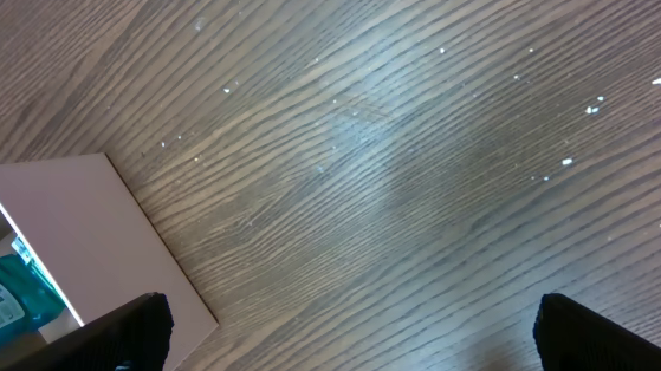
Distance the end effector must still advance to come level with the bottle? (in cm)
18.1 cm
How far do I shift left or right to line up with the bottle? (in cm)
Left: 28.9 cm
